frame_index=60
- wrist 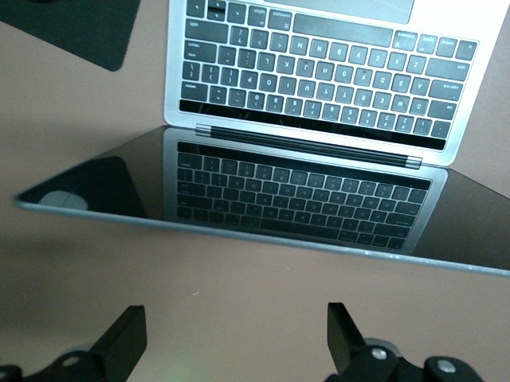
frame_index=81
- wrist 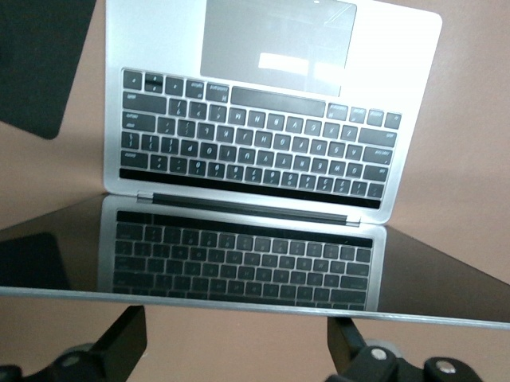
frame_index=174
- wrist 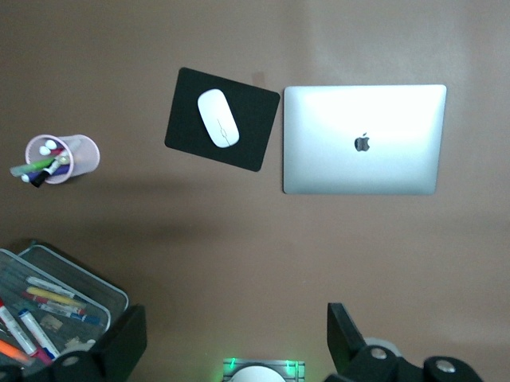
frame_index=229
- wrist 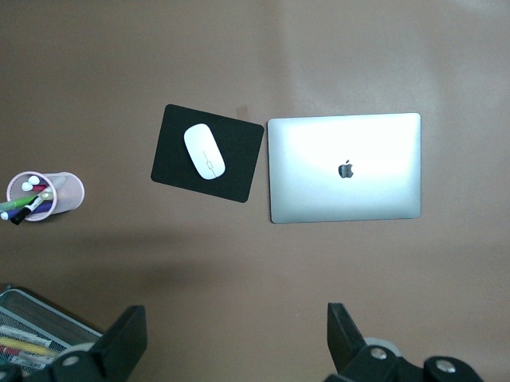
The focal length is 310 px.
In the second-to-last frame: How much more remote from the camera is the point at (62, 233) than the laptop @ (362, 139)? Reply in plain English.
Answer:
Something like 3.9 inches.
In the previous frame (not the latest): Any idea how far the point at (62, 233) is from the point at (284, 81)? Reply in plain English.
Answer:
They're about 23.4 inches apart.
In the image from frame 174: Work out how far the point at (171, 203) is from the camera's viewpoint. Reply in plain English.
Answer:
26.2 inches, roughly.
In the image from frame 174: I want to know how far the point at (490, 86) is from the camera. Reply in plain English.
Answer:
Close to 22.4 inches.
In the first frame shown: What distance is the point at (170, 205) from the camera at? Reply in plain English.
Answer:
Somewhere near 6.0 inches.
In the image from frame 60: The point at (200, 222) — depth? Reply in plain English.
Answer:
Roughly 5.5 inches from the viewpoint.
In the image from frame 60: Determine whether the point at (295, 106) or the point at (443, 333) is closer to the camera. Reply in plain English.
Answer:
The point at (295, 106).
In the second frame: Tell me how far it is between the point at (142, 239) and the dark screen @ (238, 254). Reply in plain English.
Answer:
Best guess: 2.7 inches.
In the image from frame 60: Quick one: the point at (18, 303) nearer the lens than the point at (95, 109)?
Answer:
no
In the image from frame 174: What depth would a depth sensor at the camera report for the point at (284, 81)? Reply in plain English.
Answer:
About 23.4 inches.
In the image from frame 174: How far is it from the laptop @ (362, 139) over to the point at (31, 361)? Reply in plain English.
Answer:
I get 30.3 inches.
